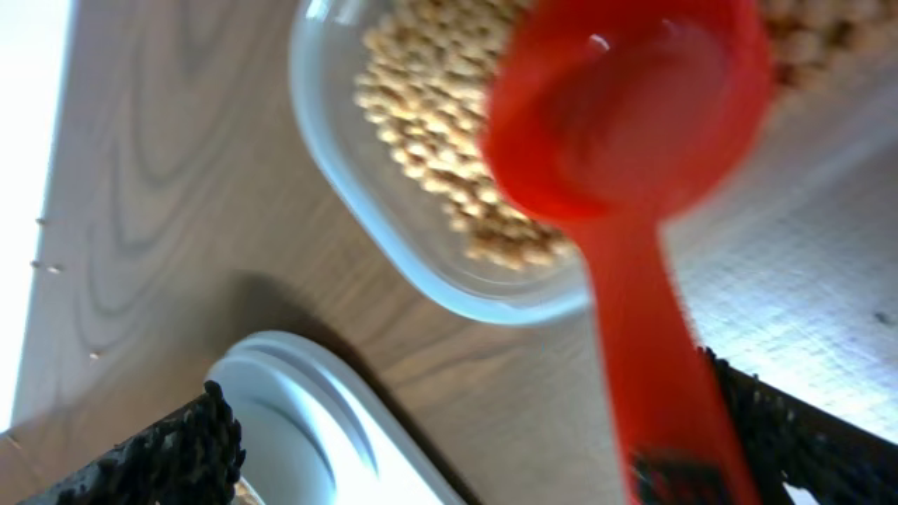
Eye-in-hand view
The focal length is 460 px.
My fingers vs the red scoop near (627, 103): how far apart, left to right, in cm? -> Probably 4.6 centimetres right.
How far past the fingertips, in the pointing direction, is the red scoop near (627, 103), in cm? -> 4.8 centimetres from the fingertips.
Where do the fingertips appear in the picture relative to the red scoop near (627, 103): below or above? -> In the picture, the fingertips are below the red scoop near (627, 103).
